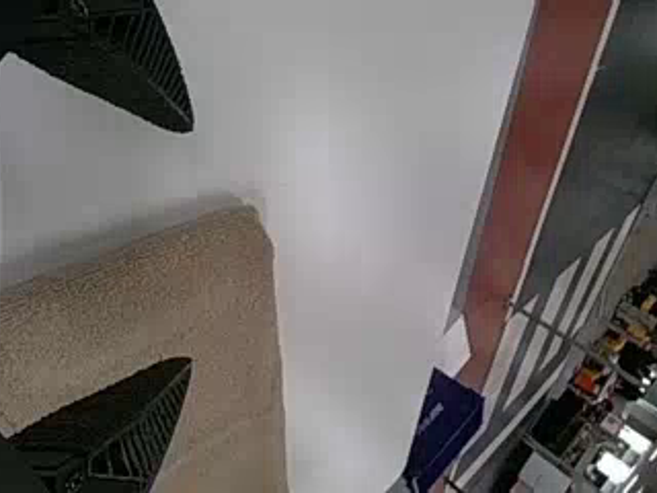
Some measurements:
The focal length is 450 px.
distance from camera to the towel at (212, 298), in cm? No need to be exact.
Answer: ~32 cm
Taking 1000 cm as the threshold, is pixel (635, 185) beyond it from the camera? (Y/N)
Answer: N
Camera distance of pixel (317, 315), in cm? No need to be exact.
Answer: ~44 cm
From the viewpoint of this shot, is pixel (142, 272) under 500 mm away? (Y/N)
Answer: Y
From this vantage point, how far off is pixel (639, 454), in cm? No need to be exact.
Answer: ~739 cm
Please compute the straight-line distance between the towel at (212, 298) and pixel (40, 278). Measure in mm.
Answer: ~105 mm
